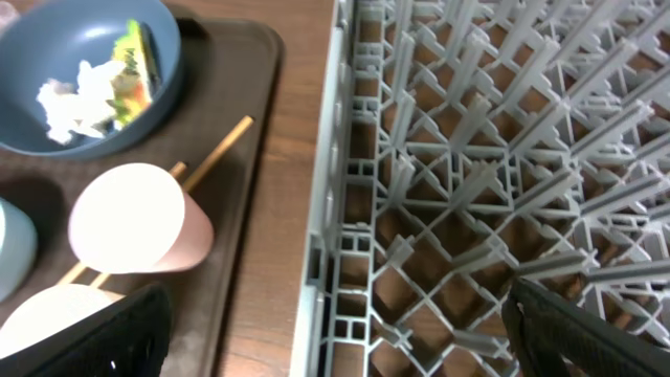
What is the current distance between the fingertips and the small light-blue bowl at (x=17, y=228) (cm)? No need to be exact. Answer: approximately 34 centimetres
how do i move the hand so it points straight at the brown tray at (x=231, y=47), left/right and up/down
Measure in cm. No need to be exact. Answer: left: 12 centimetres, then up: 6 centimetres
How far forward along the gripper's pointing direction does the brown tray at (x=231, y=47) sit relative to the gripper's fingertips (cm)? No need to be exact. Answer: approximately 34 centimetres
